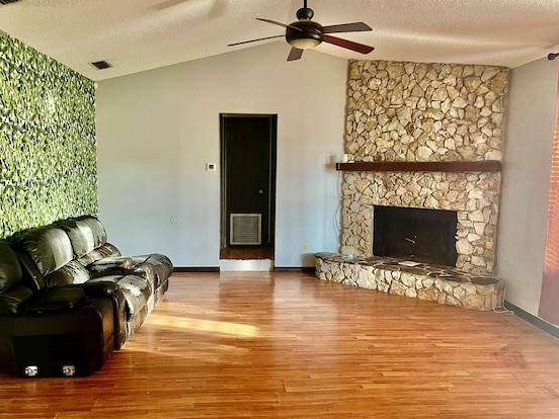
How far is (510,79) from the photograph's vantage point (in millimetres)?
4874

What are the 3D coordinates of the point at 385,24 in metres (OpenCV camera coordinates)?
(1.05, -1.85, 4.12)

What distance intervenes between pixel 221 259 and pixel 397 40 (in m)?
3.75

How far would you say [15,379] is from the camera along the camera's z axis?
2814 millimetres

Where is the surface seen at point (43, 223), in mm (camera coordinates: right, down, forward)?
(-2364, 137, 3969)

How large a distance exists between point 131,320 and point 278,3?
3216mm

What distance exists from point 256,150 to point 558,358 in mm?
5385

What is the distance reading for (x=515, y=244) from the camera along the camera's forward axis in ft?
15.2

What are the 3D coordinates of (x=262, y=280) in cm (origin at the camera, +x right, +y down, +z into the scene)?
(-24, 99, 561)

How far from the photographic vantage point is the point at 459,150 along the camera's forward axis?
525cm

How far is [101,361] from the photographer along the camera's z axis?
116 inches

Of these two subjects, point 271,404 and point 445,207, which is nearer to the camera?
point 271,404

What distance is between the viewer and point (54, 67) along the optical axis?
4.29 m

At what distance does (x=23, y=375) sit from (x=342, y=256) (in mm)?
4077

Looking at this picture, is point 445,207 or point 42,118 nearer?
point 42,118

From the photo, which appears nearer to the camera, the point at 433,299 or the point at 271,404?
the point at 271,404

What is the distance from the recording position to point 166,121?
5.75 m

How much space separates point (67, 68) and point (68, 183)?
4.39 ft

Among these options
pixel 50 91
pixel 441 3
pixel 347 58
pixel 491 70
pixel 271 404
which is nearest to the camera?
pixel 271 404

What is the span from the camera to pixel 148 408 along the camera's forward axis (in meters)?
2.52

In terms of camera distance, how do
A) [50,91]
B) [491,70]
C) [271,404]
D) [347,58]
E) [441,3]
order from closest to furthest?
[271,404] < [441,3] < [50,91] < [491,70] < [347,58]

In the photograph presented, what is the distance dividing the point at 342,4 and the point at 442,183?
2667 mm

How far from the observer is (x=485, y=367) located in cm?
321
